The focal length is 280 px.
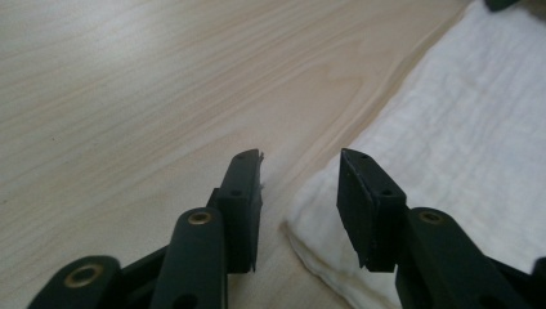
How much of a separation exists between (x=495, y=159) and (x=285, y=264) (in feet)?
0.461

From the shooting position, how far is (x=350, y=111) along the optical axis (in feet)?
0.533

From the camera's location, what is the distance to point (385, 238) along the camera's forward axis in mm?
73

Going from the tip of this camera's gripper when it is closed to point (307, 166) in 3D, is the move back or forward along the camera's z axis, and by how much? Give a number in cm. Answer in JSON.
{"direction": "forward", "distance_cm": 2.6}

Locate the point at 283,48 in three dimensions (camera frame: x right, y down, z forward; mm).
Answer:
(7, -69, 180)

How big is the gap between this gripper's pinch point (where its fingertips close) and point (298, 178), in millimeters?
23

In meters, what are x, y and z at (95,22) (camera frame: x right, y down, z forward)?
(-0.105, -0.078, 0.163)

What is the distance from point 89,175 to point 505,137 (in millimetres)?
231

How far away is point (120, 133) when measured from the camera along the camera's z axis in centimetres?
13.2

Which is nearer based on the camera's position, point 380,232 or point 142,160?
point 380,232

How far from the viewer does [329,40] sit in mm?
191

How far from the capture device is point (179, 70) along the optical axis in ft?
0.513

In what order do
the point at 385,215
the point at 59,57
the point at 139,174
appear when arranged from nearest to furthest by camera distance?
the point at 385,215
the point at 139,174
the point at 59,57

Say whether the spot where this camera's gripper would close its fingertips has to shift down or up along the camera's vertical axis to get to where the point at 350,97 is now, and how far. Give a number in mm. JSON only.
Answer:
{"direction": "up", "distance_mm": 42}

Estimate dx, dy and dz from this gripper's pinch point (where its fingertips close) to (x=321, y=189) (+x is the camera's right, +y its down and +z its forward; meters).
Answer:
(0.013, 0.009, 0.021)

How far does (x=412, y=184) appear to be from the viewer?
14.3 cm

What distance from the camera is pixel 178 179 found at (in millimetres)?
125

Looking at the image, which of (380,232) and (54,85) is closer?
(380,232)

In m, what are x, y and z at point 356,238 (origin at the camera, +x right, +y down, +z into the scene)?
(0.025, 0.025, 0.083)

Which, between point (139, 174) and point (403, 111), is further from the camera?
point (403, 111)

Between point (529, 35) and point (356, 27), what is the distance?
0.160 meters

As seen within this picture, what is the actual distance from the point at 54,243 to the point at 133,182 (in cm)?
3.5

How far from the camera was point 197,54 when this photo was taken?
0.164m

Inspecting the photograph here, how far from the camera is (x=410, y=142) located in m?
0.157

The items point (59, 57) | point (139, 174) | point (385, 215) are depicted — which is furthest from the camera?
point (59, 57)

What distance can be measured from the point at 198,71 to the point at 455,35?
0.639 ft

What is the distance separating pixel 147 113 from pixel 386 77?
14.7 centimetres
